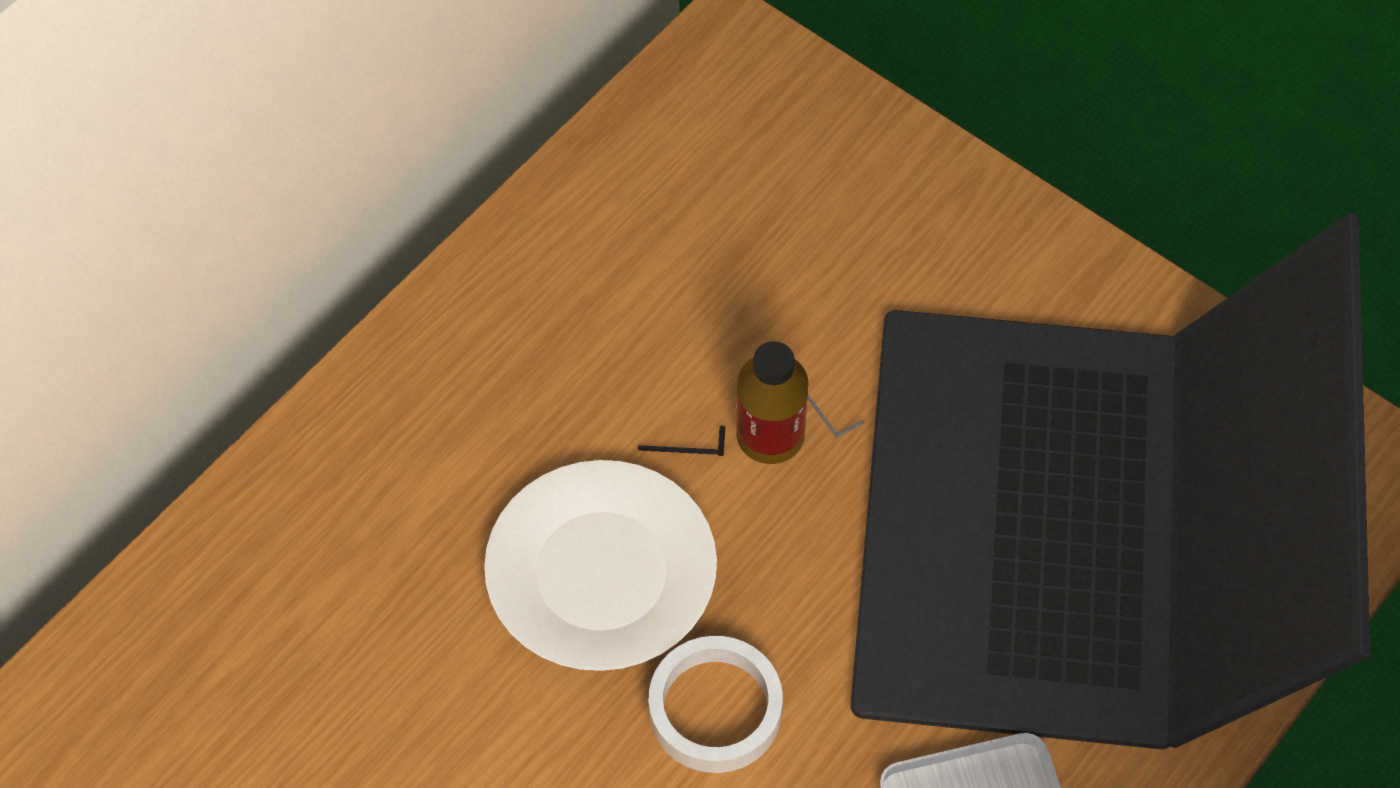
how far away is the bottle near (771,404) from the camera in this shot
a. 2.80 m
b. 1.14 m
c. 4.39 m
d. 1.79 m
d.

Seen from the camera, which is farther off, pixel (1238,433) or pixel (1376,374)?
a. pixel (1376,374)
b. pixel (1238,433)
a.

need distance pixel (183,138) to the bottle near (771,404)
a. 0.46 m
b. 0.68 m
a.

